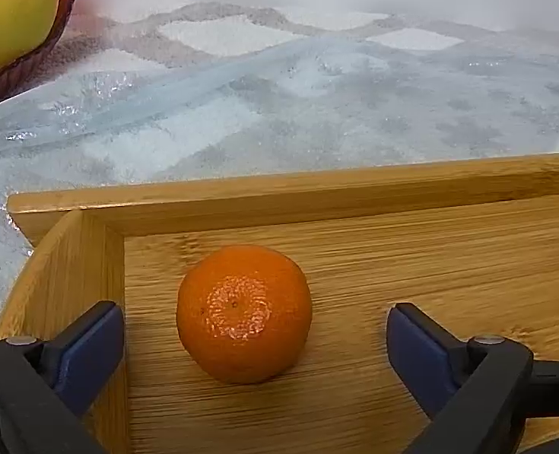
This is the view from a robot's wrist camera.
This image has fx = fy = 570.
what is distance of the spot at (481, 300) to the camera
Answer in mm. The depth is 199 millimeters.
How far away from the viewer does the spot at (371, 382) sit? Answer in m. I'd say 0.172 meters.
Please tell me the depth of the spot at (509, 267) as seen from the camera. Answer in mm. The depth is 212 millimeters.
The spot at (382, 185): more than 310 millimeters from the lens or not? no
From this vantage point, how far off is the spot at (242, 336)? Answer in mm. Close to 153 millimeters.
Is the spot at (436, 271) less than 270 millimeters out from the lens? yes
